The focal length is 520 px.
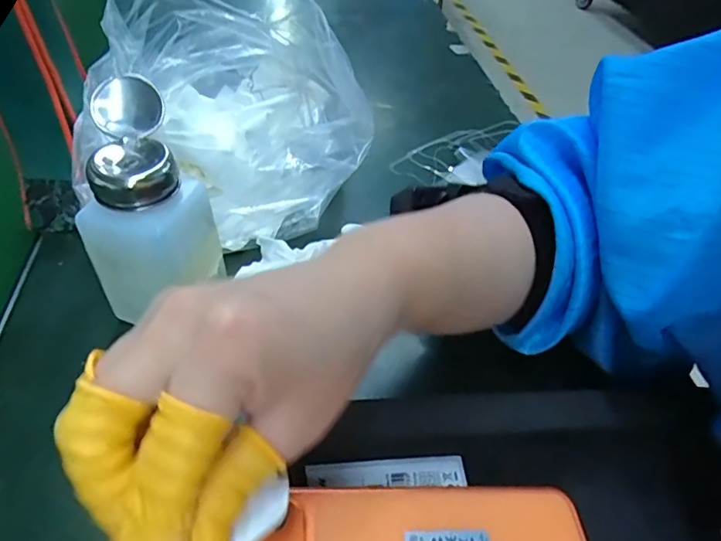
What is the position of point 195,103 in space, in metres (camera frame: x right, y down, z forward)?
(-0.109, -0.111, 0.345)

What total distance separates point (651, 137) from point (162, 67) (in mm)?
281

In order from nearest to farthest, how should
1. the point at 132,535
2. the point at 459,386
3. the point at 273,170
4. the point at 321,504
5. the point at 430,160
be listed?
the point at 132,535
the point at 321,504
the point at 459,386
the point at 273,170
the point at 430,160

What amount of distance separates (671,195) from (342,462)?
182 mm

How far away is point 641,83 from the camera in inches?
8.37

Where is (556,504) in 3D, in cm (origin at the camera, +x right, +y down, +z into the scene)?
(8.4, 10.0, 22.2)

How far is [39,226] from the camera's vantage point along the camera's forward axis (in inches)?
13.83

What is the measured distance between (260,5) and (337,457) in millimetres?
266

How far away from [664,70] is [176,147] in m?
0.262

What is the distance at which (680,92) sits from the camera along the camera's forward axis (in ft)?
0.675

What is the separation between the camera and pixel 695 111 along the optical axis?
8.11 inches

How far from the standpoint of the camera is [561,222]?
23.3 cm

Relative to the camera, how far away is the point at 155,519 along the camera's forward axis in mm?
138

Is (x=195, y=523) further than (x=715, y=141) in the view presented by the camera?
No

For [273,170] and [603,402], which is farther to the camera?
[273,170]

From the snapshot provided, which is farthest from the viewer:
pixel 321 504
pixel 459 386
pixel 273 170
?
pixel 273 170

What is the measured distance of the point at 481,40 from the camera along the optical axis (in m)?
2.289

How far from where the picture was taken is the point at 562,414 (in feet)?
0.794

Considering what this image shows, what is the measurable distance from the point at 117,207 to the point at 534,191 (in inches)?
7.69

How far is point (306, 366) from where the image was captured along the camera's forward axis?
0.506ft

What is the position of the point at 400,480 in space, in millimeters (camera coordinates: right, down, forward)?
(18, 96, 237)

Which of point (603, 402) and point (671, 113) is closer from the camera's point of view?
point (671, 113)

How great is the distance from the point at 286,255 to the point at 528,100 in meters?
1.928
